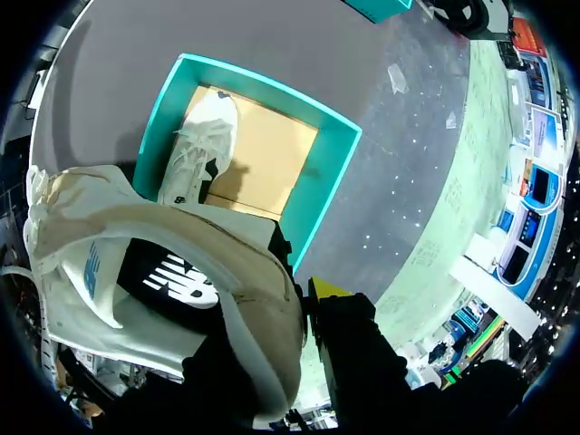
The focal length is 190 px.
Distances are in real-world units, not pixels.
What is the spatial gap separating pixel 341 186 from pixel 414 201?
38.41 inches

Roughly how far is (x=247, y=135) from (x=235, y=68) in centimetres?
16.5

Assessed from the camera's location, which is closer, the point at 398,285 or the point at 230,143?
the point at 230,143

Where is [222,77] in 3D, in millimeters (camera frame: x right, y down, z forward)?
(-111, -202, 231)

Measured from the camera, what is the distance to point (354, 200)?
56.91 inches

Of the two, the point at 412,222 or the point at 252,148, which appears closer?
the point at 252,148

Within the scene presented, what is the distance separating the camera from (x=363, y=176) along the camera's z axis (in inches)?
54.60

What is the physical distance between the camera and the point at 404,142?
4.567 feet

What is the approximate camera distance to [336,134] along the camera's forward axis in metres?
0.329

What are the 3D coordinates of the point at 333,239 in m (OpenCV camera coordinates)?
(0.321, 0.250, 1.523)

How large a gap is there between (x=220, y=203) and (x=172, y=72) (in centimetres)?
27.7

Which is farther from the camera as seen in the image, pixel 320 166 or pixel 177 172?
pixel 320 166

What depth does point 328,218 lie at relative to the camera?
1430mm

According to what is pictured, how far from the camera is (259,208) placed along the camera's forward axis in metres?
0.417

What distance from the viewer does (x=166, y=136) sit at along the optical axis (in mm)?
258

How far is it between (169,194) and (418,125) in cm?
187.6

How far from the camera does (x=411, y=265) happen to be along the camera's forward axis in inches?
85.07

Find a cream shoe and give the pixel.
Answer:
(163, 272)
